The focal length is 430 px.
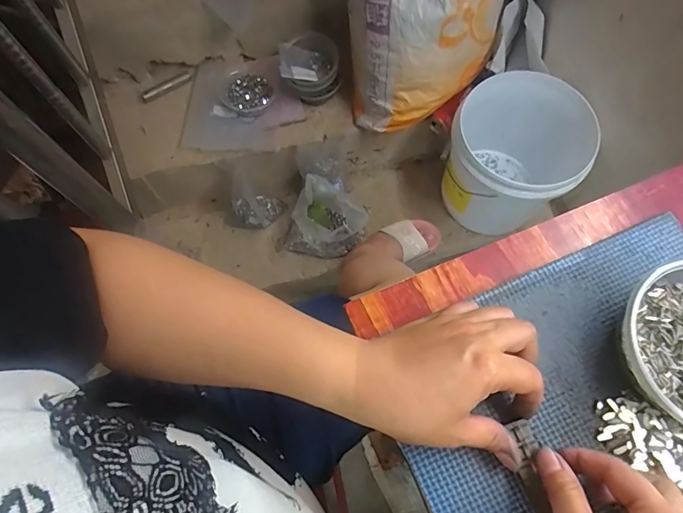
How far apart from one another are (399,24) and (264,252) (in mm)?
586

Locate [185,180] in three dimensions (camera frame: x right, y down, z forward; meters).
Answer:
(-0.366, -0.177, 1.007)

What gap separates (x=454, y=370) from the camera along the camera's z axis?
250mm

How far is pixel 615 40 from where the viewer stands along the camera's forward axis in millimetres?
761

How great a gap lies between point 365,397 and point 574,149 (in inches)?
40.00

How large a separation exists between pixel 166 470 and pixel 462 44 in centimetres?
83.9

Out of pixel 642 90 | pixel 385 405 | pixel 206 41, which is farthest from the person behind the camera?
pixel 206 41

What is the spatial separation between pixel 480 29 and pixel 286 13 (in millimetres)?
430

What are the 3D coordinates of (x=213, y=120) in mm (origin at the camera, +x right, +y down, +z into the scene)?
(-293, -310, 981)

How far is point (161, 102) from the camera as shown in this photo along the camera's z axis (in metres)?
1.030

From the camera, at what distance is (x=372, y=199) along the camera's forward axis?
1118 mm

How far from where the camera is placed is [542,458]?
274 millimetres

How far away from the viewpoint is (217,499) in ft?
0.745

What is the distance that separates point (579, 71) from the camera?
85.8cm

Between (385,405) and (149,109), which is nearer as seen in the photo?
(385,405)

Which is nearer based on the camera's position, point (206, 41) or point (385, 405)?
point (385, 405)

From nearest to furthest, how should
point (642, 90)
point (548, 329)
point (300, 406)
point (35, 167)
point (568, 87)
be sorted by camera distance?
point (548, 329)
point (300, 406)
point (35, 167)
point (642, 90)
point (568, 87)

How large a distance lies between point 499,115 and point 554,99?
115 millimetres

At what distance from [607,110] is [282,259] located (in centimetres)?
73.8

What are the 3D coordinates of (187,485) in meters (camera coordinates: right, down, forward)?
(-0.072, 0.107, 0.202)

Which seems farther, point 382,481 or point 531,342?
point 382,481

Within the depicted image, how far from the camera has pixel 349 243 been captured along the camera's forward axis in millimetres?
995

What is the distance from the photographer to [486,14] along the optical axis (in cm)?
77.7
